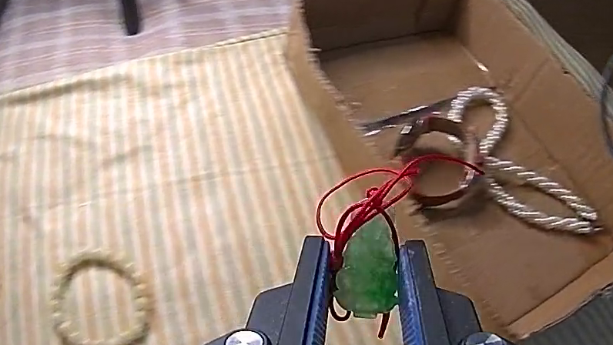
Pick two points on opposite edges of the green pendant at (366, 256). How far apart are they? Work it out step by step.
Physical size: about 2.5 cm
Edges: (366, 223), (366, 317)
Apparent size = 317 - 223 = 94 px
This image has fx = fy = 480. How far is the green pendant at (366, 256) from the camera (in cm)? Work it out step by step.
Depth = focal length * physical size / apparent size = 480 * 2.5 / 94 = 12.8 cm
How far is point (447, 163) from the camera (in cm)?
32.3
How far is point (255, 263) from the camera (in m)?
0.253
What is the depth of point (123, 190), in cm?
26.0
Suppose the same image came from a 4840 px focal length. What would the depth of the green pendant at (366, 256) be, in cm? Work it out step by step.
Depth = focal length * physical size / apparent size = 4840 * 2.5 / 94 = 128.7 cm
